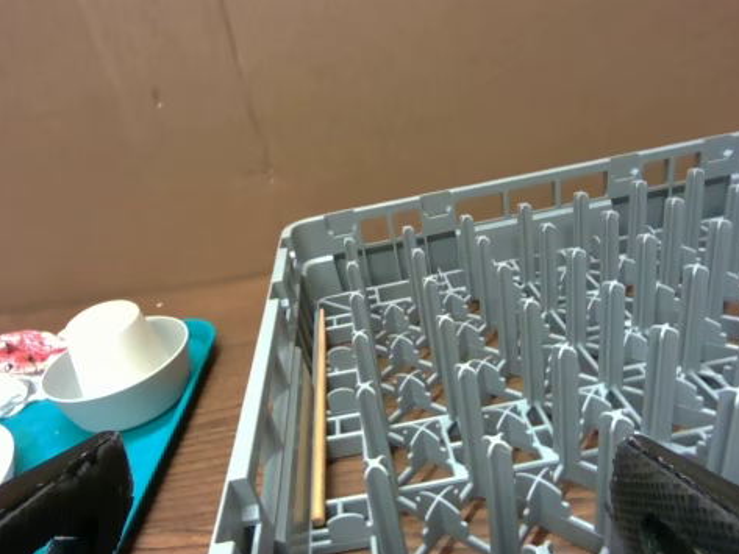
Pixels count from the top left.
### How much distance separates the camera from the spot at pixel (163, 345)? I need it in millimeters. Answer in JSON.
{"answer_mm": 436}

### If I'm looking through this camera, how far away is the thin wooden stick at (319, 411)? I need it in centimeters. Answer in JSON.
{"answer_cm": 35.6}

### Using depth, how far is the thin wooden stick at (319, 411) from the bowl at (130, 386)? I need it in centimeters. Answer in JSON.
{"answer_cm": 14.8}

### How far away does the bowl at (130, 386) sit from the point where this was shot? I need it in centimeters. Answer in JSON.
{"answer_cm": 38.2}

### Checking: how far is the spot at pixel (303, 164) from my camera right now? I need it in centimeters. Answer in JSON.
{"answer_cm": 59.1}

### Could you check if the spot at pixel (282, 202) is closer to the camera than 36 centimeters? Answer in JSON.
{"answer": false}

